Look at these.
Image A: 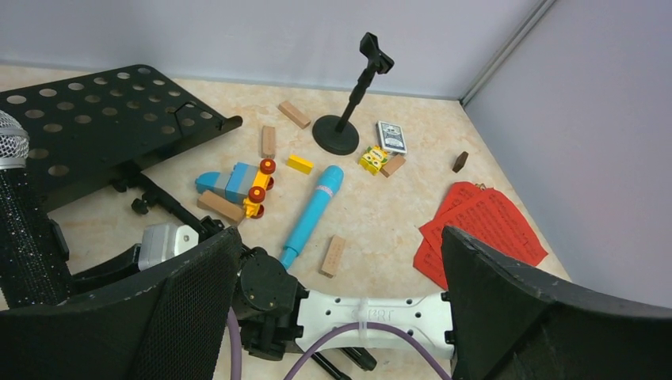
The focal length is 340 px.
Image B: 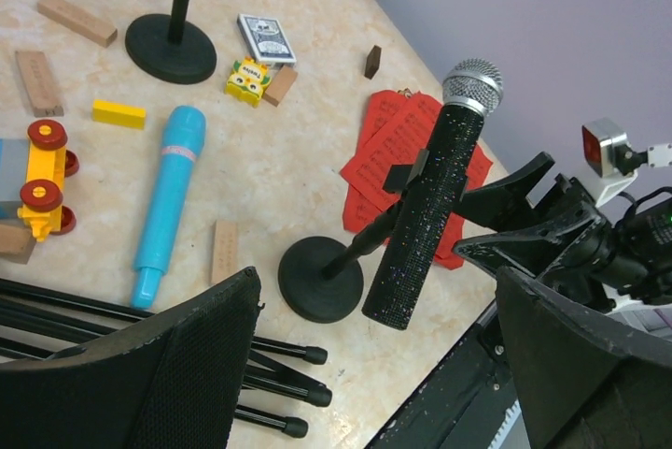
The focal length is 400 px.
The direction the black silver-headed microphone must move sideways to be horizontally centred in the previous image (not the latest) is right.
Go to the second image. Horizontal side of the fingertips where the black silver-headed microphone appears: right
